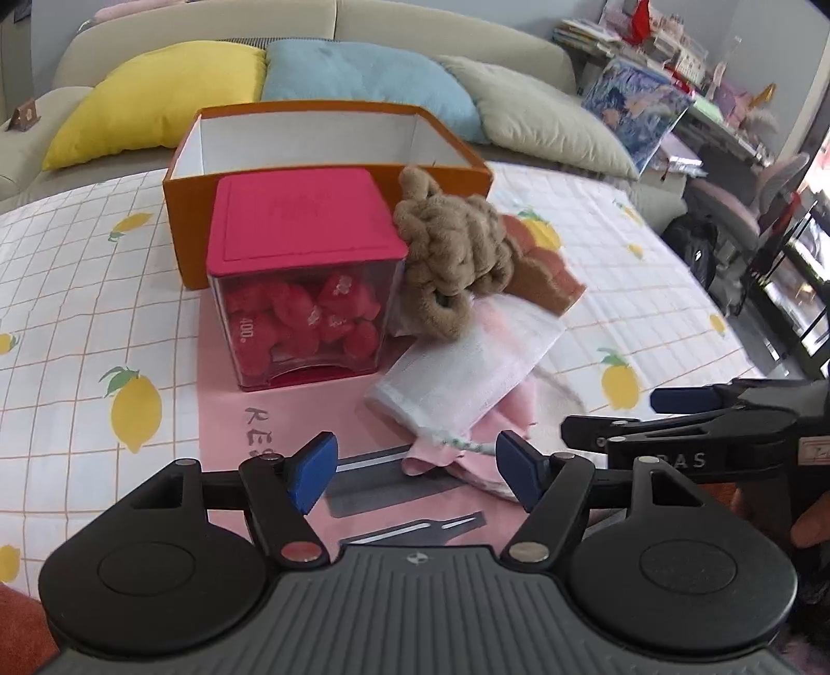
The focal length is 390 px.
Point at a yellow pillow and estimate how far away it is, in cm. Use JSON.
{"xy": [145, 104], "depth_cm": 41.8}
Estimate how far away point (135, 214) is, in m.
0.374
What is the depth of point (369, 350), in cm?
28.9
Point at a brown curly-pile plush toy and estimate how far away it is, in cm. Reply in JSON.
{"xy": [459, 252], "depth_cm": 23.3}
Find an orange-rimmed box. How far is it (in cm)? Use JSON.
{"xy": [284, 134], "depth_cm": 41.9}
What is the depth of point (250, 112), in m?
0.378
